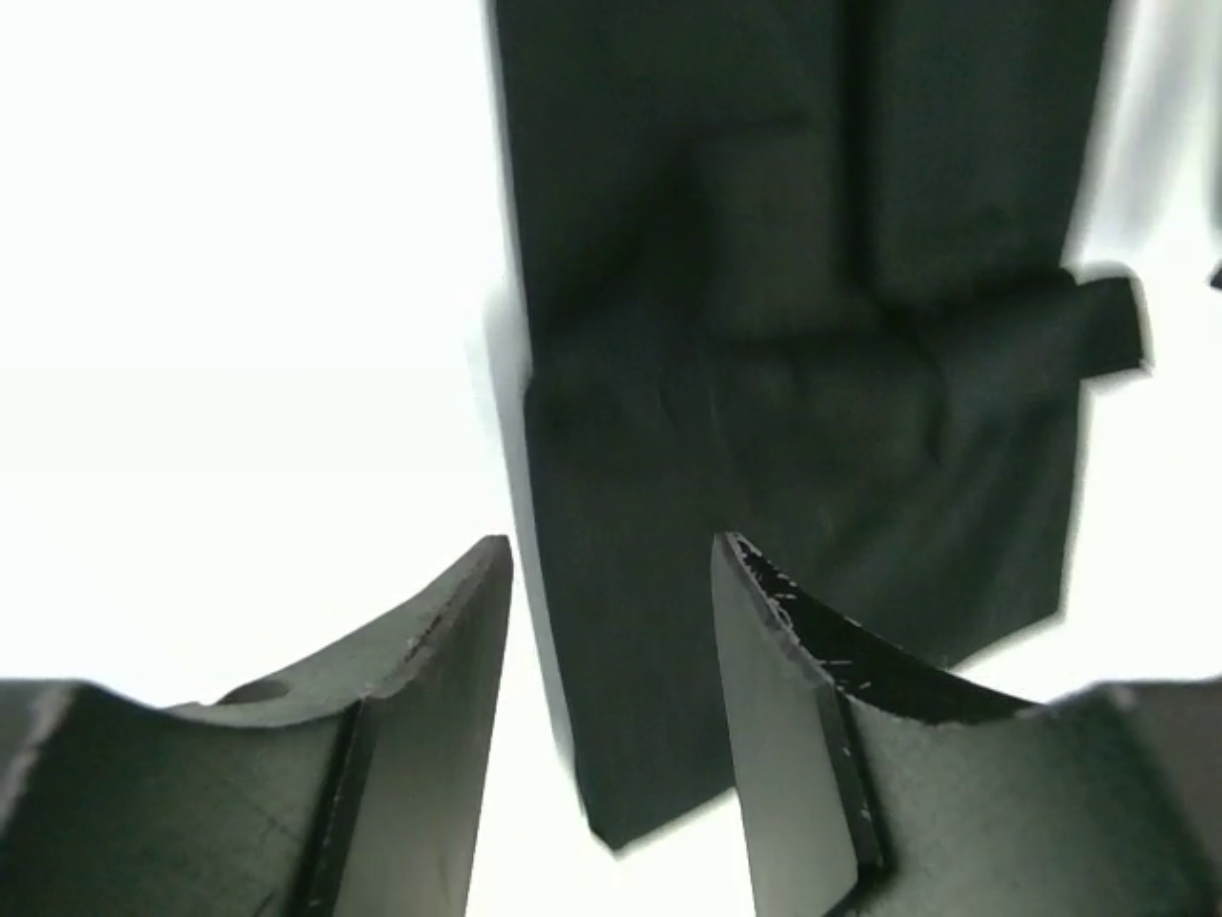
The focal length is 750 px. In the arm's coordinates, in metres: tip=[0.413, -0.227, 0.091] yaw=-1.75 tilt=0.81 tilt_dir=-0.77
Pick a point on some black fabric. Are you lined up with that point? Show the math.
Black fabric: at (816, 342)
Going straight down, the gripper lands at: (478, 468)
Error right in the image: about 0.124 m
Error up in the image: about 0.029 m
Image right, in the arm's axes = (cos(yaw), sin(yaw)) = (cos(-1.75), sin(-1.75)) = (-0.178, -0.984)
Image up, in the arm's axes = (-sin(yaw), cos(yaw)) = (0.984, -0.178)
Move = error right * image right + error up * image up = 0.124 * (-0.178, -0.984) + 0.029 * (0.984, -0.178) = (0.006, -0.127) m
New position = tip + move = (0.413, -0.227) + (0.006, -0.127) = (0.419, -0.354) m
Distance to move = sqrt(0.006^2 + (-0.127)^2) = 0.127 m
Lined up (within 0.02 m)? 0.127 >= 0.02, so no
